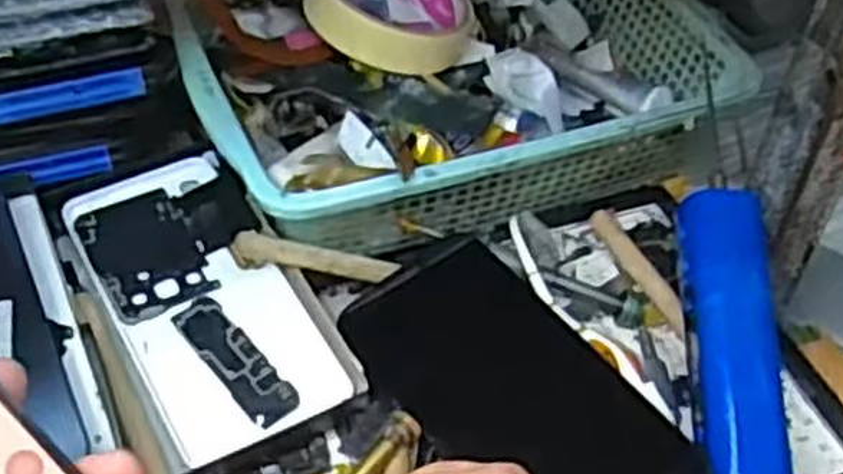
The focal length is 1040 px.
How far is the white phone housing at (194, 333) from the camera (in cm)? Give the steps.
Edge pixels: (135, 173), (261, 442)
True span ≈ 13.7 cm
Span in pixels = √((261 − 135)² + (442 − 173)²) = 297 px
Depth = focal length × true span / span in pixels = 1040 × 13.7 / 297 = 48.0 cm
